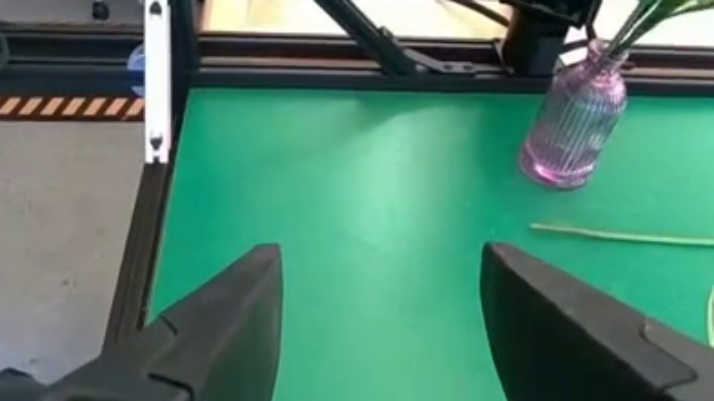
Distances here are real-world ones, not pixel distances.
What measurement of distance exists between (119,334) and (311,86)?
309 millimetres

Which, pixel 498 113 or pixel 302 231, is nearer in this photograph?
pixel 302 231

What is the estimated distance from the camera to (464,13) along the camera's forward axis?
70.2 centimetres

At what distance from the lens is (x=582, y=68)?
1.565 feet

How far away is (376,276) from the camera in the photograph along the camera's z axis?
1.469 feet

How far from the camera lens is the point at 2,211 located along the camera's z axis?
4.738ft

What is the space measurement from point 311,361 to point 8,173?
1466 mm

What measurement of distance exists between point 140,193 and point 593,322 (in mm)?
452

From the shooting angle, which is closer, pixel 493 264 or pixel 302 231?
pixel 493 264

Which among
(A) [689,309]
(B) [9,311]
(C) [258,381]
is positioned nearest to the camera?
(C) [258,381]

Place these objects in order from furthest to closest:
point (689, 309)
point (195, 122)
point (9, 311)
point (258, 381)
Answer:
point (9, 311) > point (195, 122) > point (689, 309) > point (258, 381)

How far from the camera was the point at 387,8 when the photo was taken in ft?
2.280

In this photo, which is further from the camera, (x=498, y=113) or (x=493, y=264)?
(x=498, y=113)

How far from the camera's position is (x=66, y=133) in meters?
1.651

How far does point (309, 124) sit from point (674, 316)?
34.0 cm

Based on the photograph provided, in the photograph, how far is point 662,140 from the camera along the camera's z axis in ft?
1.957

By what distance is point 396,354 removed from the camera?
1.332ft

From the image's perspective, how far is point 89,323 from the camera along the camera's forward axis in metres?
1.271

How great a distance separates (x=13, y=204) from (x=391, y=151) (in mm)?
1299

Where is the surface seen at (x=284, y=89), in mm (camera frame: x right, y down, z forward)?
(-74, -112, 586)

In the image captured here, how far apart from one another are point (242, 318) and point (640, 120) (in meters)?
0.625

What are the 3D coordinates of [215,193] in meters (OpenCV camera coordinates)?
(-0.119, -0.007, 0.486)

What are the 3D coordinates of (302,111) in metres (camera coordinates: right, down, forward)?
(-0.054, -0.087, 0.568)
